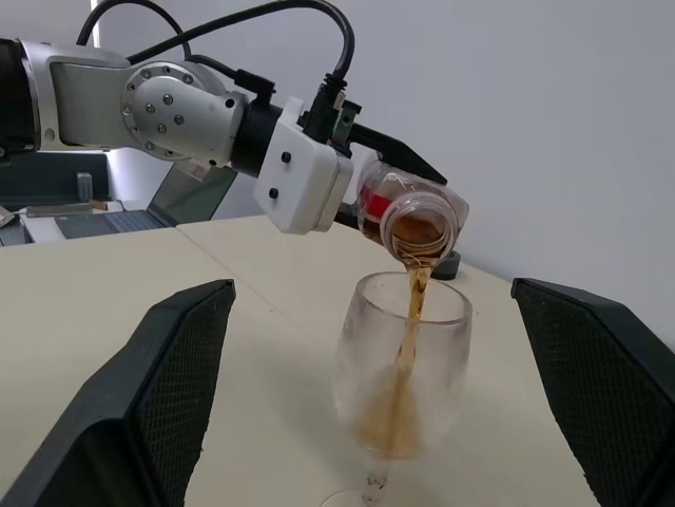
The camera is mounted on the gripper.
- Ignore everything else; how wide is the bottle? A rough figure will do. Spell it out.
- six centimetres
